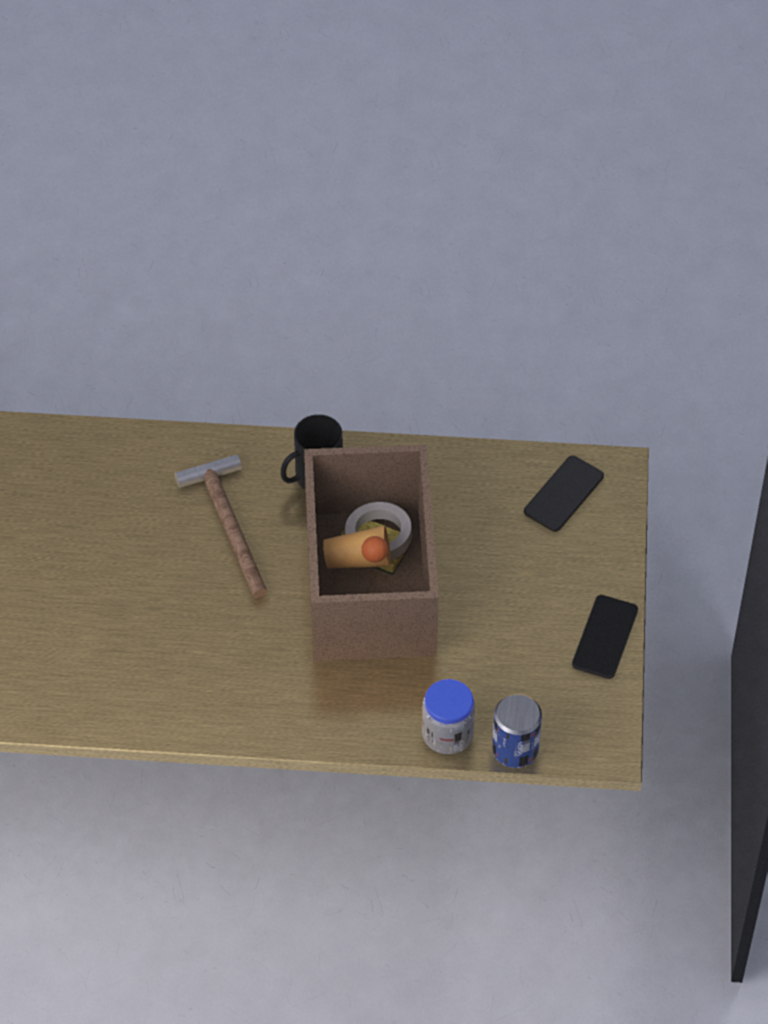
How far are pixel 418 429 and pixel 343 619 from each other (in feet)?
4.056

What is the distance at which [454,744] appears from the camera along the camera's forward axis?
4.582m

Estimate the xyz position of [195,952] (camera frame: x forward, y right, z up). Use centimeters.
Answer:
(513.2, -33.1, -77.4)

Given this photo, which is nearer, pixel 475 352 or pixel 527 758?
pixel 527 758

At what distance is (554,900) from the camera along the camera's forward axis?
5.193 metres

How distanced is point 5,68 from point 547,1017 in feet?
8.257

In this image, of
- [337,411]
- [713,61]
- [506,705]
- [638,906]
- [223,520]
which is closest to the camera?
[506,705]

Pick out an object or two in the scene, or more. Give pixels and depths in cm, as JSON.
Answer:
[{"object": "can", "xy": [516, 730], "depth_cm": 450.9}, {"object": "phone", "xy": [563, 493], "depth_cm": 489.6}]

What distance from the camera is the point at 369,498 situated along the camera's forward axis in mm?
4846

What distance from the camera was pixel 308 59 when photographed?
20.948 ft

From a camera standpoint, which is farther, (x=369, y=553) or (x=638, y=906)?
(x=638, y=906)

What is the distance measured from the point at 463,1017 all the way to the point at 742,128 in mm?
2179

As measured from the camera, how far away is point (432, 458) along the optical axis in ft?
16.233

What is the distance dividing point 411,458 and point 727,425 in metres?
1.228

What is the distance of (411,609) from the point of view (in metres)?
4.603

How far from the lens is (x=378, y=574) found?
480.6 cm

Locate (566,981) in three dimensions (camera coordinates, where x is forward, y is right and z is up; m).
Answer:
(5.101, 0.319, -0.820)

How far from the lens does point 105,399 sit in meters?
5.841
